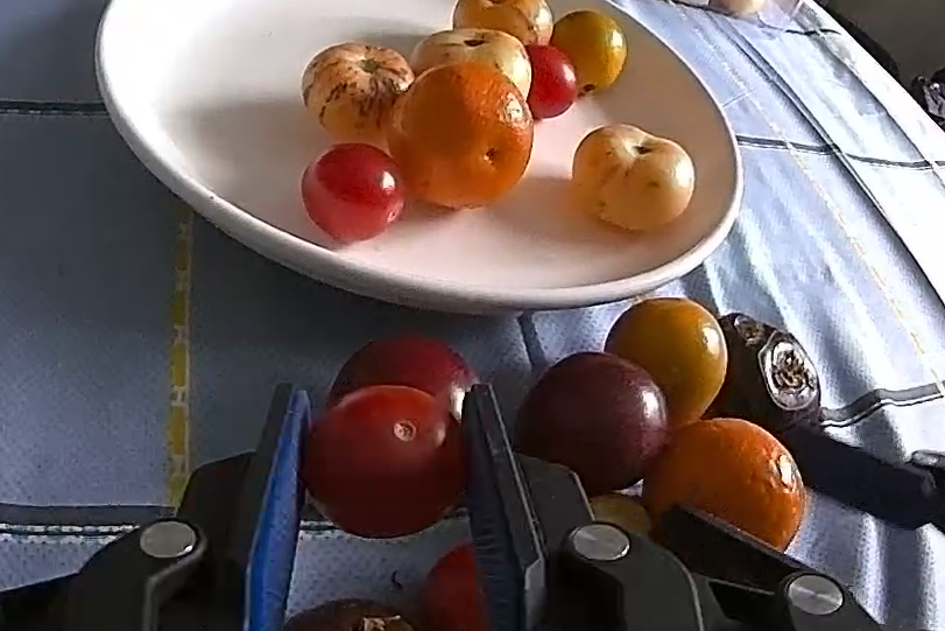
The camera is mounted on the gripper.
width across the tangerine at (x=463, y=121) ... 46 millimetres.
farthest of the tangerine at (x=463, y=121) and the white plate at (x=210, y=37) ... The white plate.
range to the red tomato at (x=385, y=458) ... 110 millimetres.
